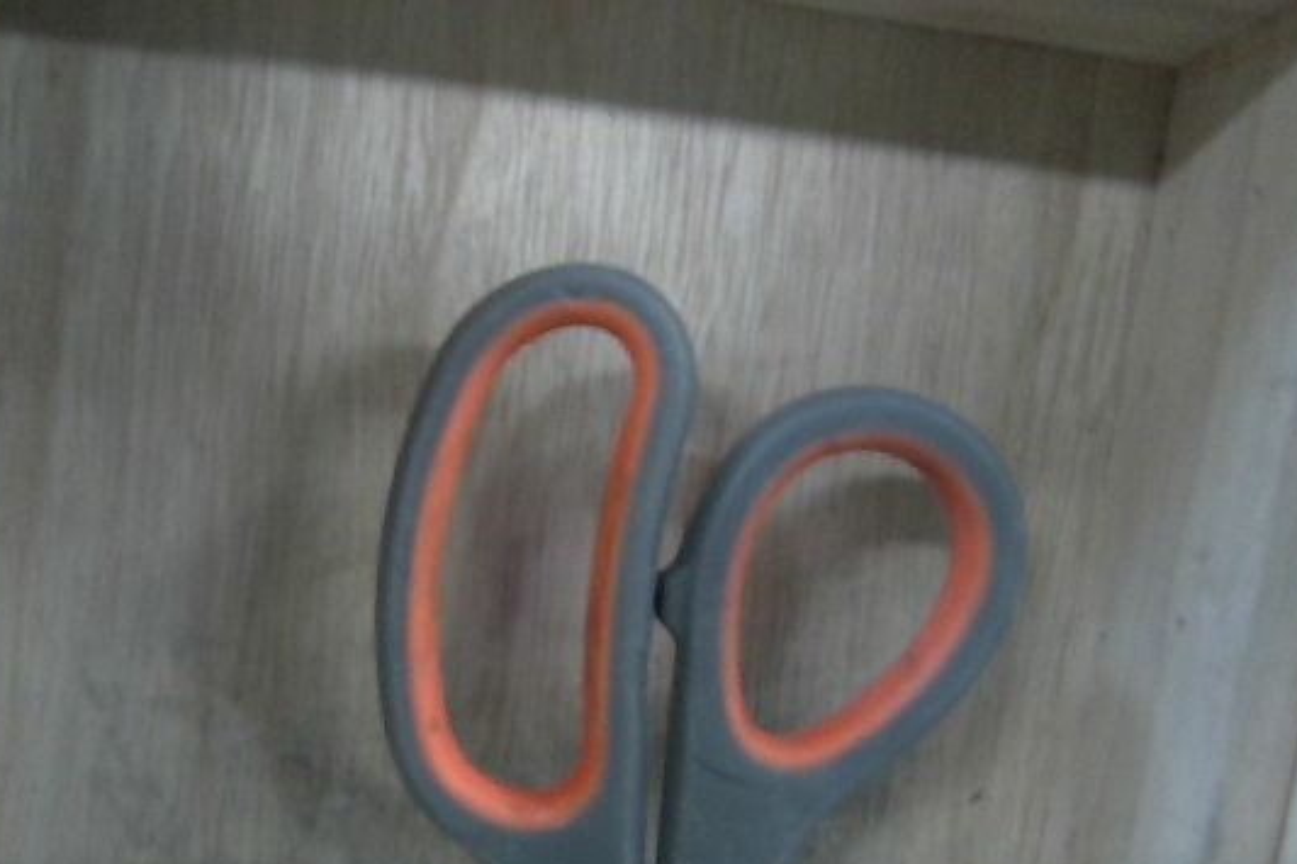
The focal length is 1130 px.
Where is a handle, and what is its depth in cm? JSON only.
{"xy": [563, 845], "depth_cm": 13.7}
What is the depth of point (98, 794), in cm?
16.6
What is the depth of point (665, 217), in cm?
16.0
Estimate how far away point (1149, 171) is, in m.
0.162
